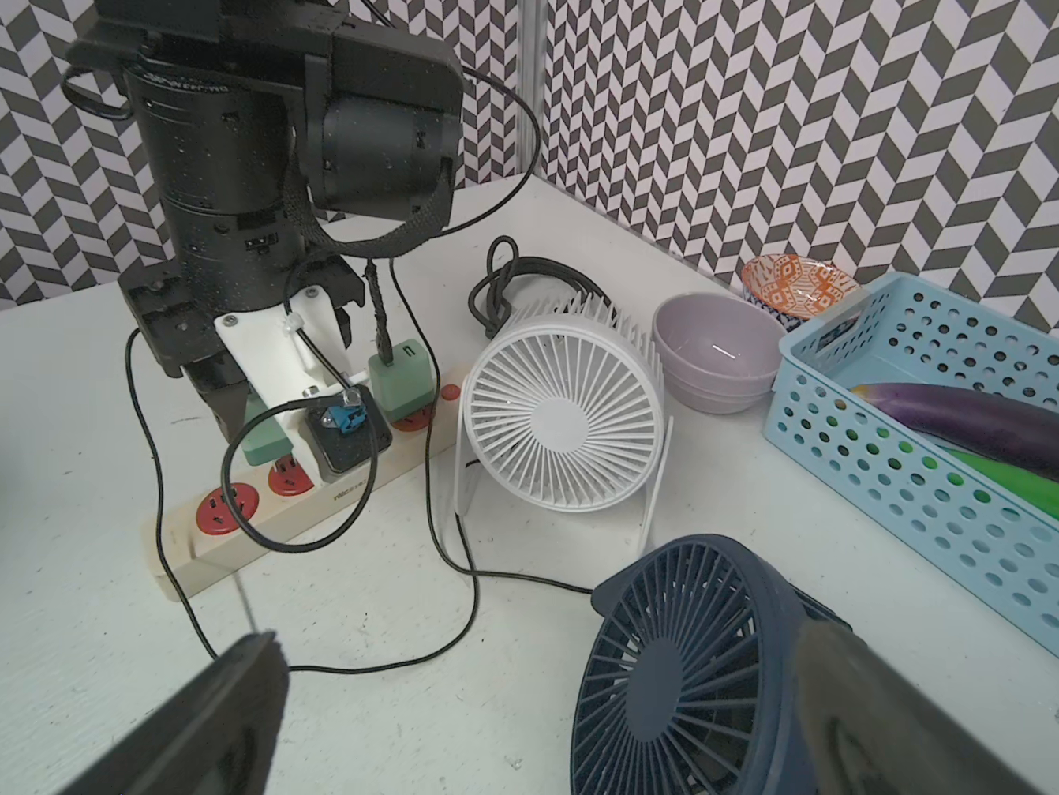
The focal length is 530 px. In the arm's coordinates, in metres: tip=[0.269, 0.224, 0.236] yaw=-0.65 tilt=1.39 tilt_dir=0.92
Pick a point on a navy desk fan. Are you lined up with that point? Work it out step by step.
Navy desk fan: pixel (694, 669)
Going straight down, the gripper lands: below the picture
Offset right in the picture ≈ 0.074 m
Offset up in the picture ≈ 0.048 m
Picture right, in the arm's axes = (cos(yaw), sin(yaw)) = (cos(-0.65), sin(-0.65)) = (0.796, -0.605)
Picture up, in the arm's axes = (-sin(yaw), cos(yaw)) = (0.605, 0.796)
Move = offset right × picture right + offset up × picture up = 0.074 × (0.796, -0.605) + 0.048 × (0.605, 0.796) = (0.088, -0.007) m
New position = tip + move = (0.269, 0.224) + (0.088, -0.007) = (0.357, 0.217) m
Length of the move = √(0.088² + (-0.007)²) = 0.088 m
Lined up (within 0.02 m)? 0.088 ≥ 0.02, so no
